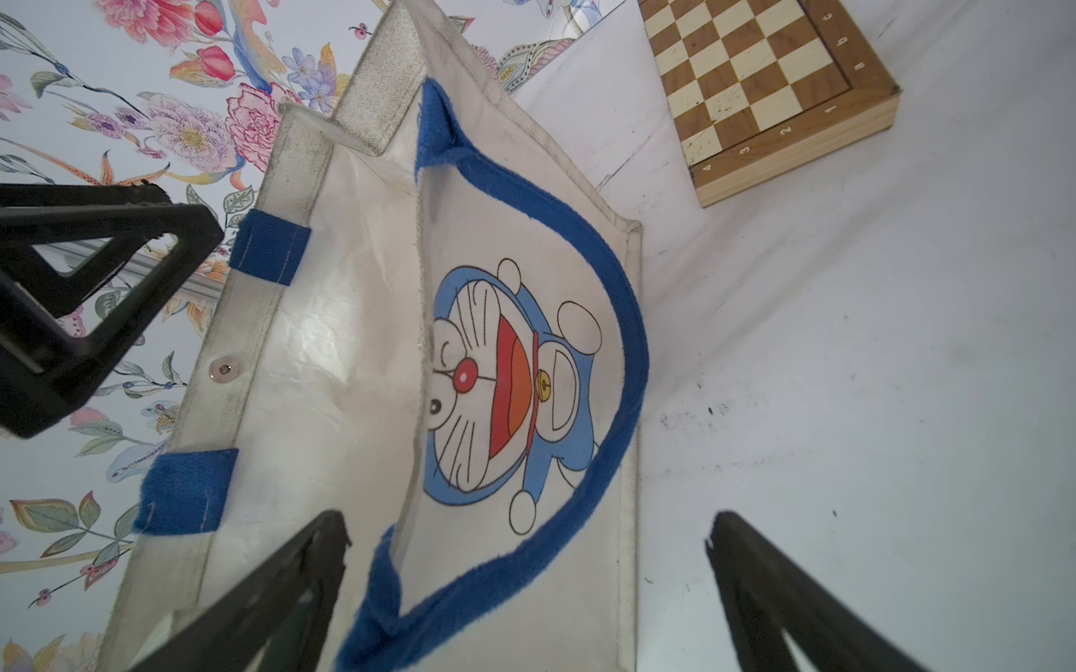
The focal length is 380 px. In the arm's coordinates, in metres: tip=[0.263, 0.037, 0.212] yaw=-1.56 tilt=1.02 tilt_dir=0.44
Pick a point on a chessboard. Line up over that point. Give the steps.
Chessboard: at (750, 75)
Going straight down, the gripper lands at: (699, 517)
Gap right in the picture ≈ 0.093 m
Gap up in the picture ≈ 0.287 m
Picture right, in the arm's axes = (cos(yaw), sin(yaw)) = (cos(-1.56), sin(-1.56)) = (0.011, -1.000)
Picture up, in the arm's axes = (-sin(yaw), cos(yaw)) = (1.000, 0.011)
Move = gap right × picture right + gap up × picture up = 0.093 × (0.011, -1.000) + 0.287 × (1.000, 0.011) = (0.288, -0.090) m
Target = tip + move = (0.263, 0.037) + (0.288, -0.090) = (0.551, -0.053) m
Distance to move = √(0.288² + (-0.090)²) = 0.302 m
Lined up before moving (within 0.02 m)? 0.302 ≥ 0.02, so no
